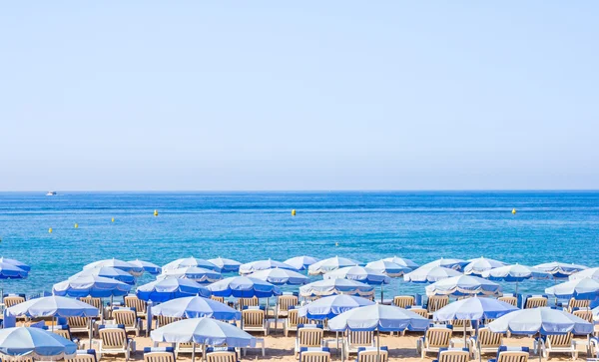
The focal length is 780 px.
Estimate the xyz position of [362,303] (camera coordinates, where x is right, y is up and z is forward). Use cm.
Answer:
(135, -262, 1666)

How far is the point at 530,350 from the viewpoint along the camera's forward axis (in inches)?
676

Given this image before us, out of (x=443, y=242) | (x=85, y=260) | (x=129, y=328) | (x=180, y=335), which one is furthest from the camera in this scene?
(x=443, y=242)

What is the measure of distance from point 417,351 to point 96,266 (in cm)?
1125

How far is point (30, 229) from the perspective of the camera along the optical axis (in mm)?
77312

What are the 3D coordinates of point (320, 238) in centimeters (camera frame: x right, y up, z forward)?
(181, -488, 6581)

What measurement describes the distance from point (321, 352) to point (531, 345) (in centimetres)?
603

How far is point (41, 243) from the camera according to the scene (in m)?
59.5

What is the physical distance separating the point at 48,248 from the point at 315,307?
1699 inches

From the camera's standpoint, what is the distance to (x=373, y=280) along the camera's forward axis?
22.3 m

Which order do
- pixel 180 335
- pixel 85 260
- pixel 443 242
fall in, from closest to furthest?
1. pixel 180 335
2. pixel 85 260
3. pixel 443 242

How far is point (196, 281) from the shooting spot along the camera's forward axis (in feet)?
73.0

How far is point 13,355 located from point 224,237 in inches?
2178

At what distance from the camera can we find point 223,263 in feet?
86.7

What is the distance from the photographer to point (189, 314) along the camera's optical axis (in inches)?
619

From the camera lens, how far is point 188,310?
15.8 m

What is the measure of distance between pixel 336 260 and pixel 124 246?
3672 centimetres

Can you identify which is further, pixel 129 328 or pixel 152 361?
pixel 129 328

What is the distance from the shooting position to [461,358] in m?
14.4

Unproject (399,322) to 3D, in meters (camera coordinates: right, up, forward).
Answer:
(1.87, -2.64, 14.52)

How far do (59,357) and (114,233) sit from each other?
60.9 m

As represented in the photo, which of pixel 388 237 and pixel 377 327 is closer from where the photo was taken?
pixel 377 327

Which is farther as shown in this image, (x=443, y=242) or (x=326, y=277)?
(x=443, y=242)
